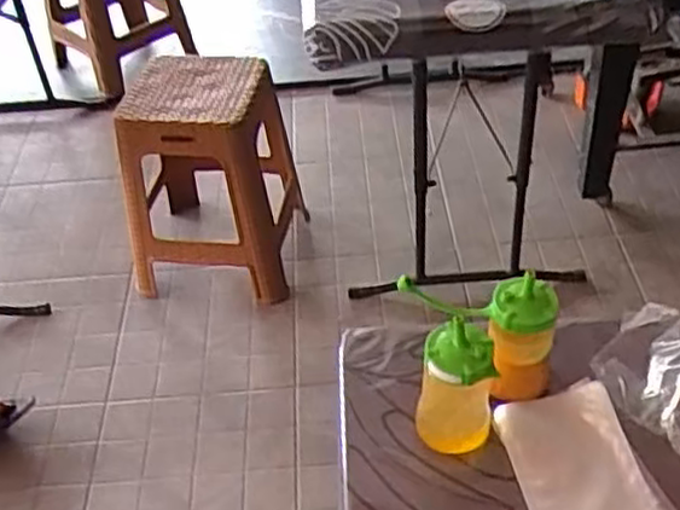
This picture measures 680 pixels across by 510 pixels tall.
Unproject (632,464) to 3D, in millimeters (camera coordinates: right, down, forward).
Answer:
(263, 188, 761)

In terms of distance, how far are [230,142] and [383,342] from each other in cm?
84.2

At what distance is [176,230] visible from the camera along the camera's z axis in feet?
7.054

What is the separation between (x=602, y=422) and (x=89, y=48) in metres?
2.079

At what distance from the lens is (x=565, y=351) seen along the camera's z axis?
86.2 cm

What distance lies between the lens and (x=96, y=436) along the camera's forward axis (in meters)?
1.709

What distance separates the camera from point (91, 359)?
1849 mm

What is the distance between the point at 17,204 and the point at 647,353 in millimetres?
1838

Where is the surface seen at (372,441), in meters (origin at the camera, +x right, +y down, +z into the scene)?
(0.030, 0.174, 0.796)

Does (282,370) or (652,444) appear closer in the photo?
(652,444)

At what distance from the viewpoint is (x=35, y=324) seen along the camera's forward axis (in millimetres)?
1914

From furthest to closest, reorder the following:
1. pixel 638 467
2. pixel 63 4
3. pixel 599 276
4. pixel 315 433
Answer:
pixel 63 4 → pixel 599 276 → pixel 315 433 → pixel 638 467

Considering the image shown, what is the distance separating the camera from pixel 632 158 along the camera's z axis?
223.4cm

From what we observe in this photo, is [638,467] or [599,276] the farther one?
[599,276]

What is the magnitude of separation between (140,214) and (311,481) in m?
0.679

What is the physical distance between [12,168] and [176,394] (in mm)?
1028

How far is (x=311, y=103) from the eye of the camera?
2.460m

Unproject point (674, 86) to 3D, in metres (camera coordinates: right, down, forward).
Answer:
(0.838, -0.422, 2.121)

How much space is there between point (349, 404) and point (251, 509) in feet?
2.741

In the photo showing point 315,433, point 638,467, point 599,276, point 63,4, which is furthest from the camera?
point 63,4

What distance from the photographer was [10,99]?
245.7 cm

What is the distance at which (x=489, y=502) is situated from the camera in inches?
29.43

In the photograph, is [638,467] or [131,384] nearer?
[638,467]
